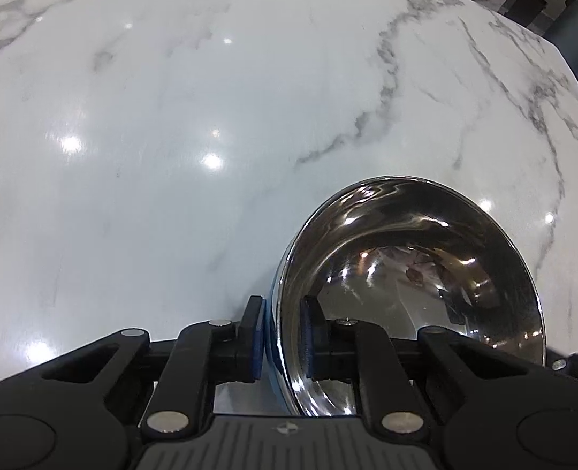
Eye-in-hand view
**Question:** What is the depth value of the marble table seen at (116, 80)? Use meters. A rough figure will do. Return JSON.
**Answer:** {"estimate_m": 0.22}

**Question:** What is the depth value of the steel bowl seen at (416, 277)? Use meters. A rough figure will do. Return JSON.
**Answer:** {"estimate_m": 0.18}

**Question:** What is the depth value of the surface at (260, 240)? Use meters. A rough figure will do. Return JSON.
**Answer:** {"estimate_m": 0.20}

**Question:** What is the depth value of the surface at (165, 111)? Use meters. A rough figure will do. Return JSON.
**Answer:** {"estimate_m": 0.22}

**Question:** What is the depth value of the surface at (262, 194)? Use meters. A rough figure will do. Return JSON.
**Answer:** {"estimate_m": 0.22}

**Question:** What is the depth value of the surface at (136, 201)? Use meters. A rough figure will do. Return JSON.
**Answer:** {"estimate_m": 0.19}

